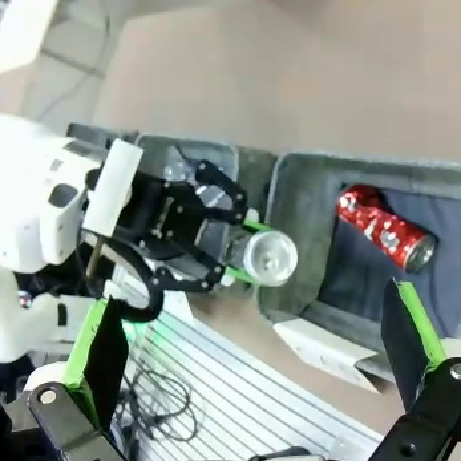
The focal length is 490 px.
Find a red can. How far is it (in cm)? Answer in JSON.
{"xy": [385, 230], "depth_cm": 54.0}
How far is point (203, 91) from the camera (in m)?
0.95
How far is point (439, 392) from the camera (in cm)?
9.0
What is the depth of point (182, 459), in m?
0.95
